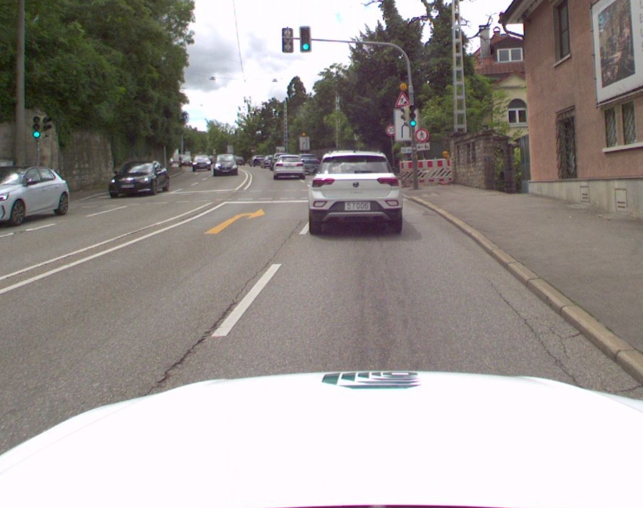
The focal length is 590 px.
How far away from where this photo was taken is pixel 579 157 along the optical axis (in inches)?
523

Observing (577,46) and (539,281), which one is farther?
(577,46)

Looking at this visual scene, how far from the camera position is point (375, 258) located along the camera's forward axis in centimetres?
877

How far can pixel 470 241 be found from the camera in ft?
32.9

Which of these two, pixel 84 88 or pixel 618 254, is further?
pixel 84 88

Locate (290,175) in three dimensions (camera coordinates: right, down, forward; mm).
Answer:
(-1705, -4534, 33917)

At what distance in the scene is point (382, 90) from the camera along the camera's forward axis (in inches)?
1269

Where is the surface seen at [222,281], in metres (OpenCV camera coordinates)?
(-1.21, 0.30, 7.58)

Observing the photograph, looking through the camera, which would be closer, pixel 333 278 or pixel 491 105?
pixel 333 278

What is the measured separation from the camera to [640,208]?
10.2 meters

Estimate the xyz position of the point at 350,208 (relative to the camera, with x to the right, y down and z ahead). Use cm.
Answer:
(53, -80, 1020)

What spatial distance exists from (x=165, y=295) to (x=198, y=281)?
715 millimetres

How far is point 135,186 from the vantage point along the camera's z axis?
80.5ft

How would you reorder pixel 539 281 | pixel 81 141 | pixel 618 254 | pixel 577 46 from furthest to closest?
1. pixel 81 141
2. pixel 577 46
3. pixel 618 254
4. pixel 539 281

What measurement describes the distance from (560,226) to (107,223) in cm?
1072

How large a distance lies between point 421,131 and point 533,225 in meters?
14.5

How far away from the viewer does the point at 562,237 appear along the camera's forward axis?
919cm

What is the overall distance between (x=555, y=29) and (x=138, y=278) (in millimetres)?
12070

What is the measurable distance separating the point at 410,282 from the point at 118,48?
99.0 ft

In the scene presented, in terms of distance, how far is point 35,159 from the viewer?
24.3 metres

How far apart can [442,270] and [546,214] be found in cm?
538

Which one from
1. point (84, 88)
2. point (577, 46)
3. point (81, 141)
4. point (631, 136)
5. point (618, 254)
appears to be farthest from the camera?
point (81, 141)

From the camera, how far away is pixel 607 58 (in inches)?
435
